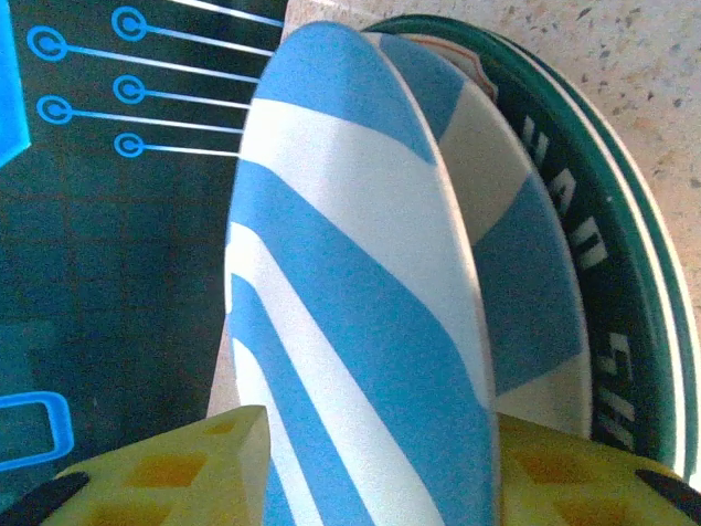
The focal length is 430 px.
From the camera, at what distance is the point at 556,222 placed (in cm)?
8.3

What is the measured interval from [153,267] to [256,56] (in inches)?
7.34

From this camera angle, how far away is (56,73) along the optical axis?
23.9 centimetres

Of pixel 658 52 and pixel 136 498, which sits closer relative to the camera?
pixel 136 498

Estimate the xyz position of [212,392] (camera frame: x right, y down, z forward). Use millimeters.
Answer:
(-160, 150, 498)

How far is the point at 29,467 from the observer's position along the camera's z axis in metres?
0.467

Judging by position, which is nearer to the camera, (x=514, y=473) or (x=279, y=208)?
(x=514, y=473)

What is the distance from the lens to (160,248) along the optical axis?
0.343 m

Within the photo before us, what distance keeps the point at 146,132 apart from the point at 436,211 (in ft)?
0.857

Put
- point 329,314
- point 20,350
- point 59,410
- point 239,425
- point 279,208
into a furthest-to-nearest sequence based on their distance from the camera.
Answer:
point 59,410
point 20,350
point 279,208
point 329,314
point 239,425

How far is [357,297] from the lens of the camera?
10.9cm

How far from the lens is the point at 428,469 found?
0.084 m

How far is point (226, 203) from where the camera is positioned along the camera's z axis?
1.114 ft

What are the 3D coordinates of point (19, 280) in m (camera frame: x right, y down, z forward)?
(-0.242, 0.013, 0.313)

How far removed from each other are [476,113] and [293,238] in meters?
0.073

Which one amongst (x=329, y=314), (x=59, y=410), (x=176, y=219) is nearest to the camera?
(x=329, y=314)

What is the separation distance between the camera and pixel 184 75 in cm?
26.5

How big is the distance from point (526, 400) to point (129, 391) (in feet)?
1.491

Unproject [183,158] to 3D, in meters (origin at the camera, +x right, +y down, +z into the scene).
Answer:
(-0.116, -0.073, 0.301)

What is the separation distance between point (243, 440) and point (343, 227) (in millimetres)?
59

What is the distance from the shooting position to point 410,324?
0.088 m

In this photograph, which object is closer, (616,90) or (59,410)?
(616,90)

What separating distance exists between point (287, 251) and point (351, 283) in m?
0.048
